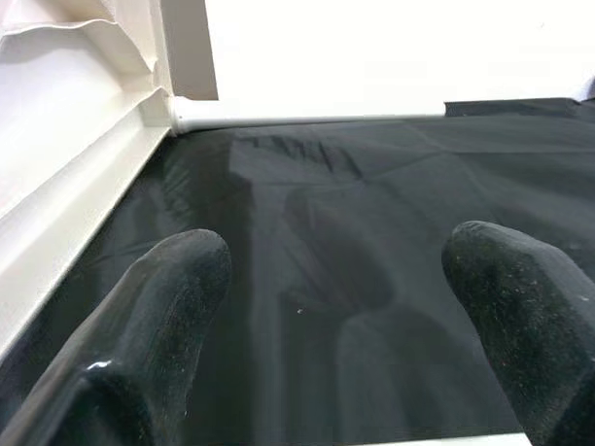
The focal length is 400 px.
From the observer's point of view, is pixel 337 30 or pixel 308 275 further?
pixel 337 30

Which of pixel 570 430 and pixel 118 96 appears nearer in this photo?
pixel 570 430

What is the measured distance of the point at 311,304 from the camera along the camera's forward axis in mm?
233

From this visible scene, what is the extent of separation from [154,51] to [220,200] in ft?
0.633

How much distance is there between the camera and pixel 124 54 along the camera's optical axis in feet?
1.169

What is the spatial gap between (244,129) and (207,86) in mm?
181

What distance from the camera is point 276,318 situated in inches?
8.84

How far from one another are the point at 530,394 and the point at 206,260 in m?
0.067

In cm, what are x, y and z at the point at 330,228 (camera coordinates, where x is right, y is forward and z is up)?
(2.5, 30.4, -0.4)

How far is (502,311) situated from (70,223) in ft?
0.899

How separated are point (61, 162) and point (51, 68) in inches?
2.40

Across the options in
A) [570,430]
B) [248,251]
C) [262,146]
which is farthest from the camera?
[262,146]

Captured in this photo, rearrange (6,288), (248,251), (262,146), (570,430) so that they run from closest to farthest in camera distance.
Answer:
(570,430)
(6,288)
(248,251)
(262,146)

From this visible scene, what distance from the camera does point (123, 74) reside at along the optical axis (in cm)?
37.7

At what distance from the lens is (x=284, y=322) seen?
0.728 feet

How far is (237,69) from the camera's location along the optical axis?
0.615m

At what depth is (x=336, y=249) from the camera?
28.0cm

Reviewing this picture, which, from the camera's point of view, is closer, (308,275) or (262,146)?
(308,275)

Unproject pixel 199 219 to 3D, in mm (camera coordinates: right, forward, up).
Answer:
(-79, 324, 3)

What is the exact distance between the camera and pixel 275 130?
0.490 meters

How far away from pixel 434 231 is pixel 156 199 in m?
0.237

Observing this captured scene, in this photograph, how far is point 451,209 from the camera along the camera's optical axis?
0.324 metres

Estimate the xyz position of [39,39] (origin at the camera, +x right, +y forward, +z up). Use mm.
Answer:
(-160, 247, 114)
